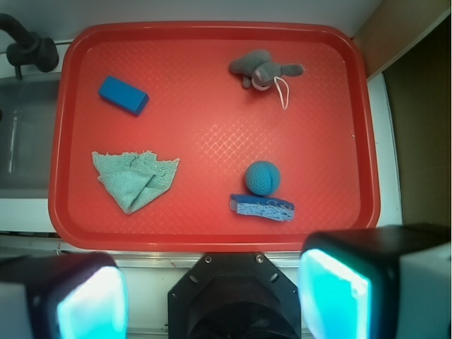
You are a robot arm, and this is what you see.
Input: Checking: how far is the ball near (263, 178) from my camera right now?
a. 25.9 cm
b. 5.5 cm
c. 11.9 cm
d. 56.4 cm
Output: a
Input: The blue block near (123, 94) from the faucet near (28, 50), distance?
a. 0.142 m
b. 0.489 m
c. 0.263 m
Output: a
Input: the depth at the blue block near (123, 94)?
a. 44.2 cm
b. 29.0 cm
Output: b
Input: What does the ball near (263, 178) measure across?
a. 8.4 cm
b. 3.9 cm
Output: b
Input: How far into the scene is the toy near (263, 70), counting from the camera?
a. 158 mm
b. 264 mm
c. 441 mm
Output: b
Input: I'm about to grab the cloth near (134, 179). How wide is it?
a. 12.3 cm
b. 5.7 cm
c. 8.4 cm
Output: c
